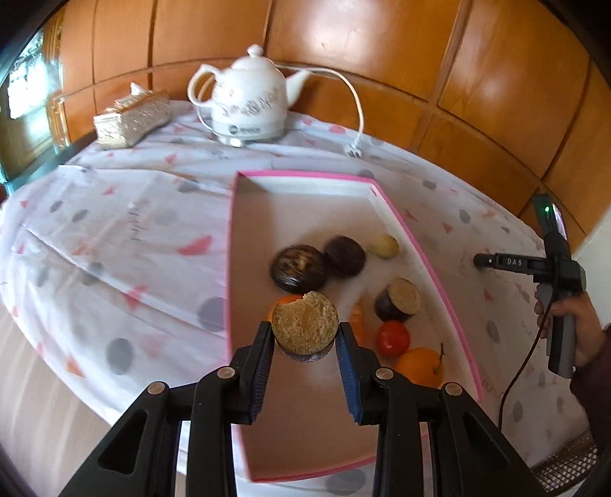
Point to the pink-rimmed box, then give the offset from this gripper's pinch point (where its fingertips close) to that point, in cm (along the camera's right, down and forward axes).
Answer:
(427,263), offset (12.6, -3.8, 8.5)

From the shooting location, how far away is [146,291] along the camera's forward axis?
0.570ft

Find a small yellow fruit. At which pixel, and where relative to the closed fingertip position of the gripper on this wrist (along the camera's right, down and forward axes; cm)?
(385, 246), offset (8.5, -5.5, 10.4)

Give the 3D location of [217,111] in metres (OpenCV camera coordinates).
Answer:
(-0.156, -0.279, 0.335)

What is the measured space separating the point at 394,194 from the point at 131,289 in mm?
377

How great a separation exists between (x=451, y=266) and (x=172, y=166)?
0.437 meters

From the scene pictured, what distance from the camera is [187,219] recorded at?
24.0cm

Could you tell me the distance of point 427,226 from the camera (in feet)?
1.045

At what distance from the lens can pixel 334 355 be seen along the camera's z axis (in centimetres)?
16.9

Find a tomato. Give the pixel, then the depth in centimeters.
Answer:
(392, 338), 16.3 centimeters

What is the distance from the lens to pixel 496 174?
1.322ft

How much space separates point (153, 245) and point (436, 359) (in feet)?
0.909

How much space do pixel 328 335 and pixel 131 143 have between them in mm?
539

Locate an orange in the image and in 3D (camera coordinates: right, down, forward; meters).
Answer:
[420, 364], at (0.082, 0.069, 0.140)

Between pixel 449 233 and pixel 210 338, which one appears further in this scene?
pixel 449 233

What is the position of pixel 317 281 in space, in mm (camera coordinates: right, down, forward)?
(11, 12, 190)

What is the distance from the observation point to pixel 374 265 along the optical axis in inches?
9.28

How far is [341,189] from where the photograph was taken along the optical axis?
11.85 inches

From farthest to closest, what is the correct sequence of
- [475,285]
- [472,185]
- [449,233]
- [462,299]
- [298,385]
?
[472,185]
[449,233]
[475,285]
[462,299]
[298,385]

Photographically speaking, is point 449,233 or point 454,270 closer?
point 454,270

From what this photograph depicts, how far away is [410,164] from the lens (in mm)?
437

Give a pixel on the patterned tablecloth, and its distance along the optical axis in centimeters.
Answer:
(126, 229), 21.5 centimeters
